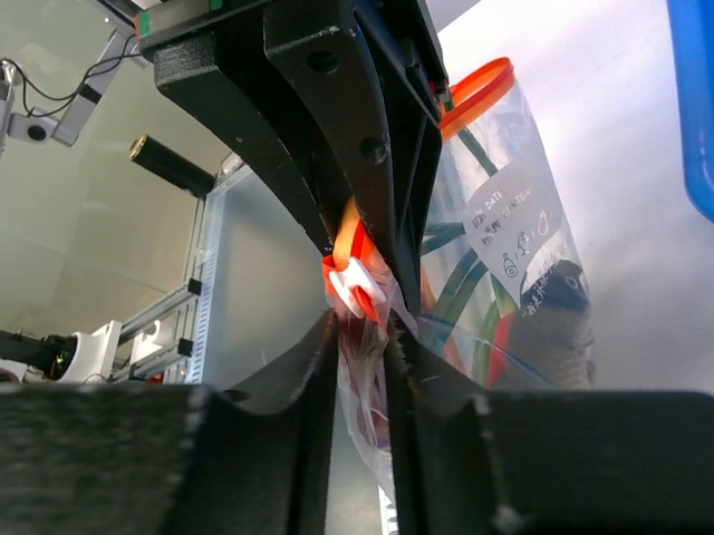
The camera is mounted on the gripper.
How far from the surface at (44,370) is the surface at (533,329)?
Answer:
104.8 cm or so.
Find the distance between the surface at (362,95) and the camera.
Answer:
I'd say 11.6 cm.
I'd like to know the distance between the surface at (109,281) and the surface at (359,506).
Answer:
Straight line: 145.1 cm.
